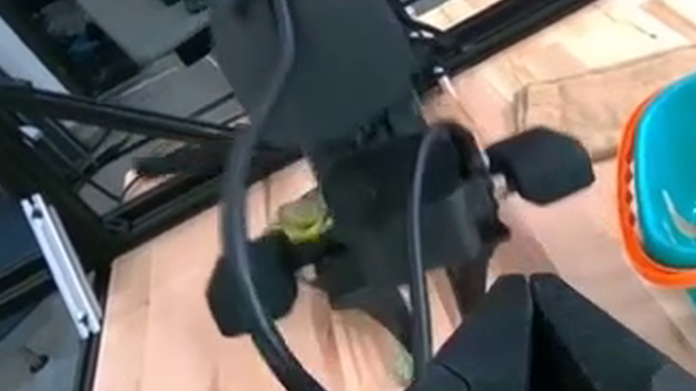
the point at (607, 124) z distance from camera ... 56.5 centimetres
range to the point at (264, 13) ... 24.7 centimetres
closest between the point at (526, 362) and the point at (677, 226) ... The point at (526, 362)
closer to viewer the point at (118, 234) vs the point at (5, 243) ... The point at (118, 234)
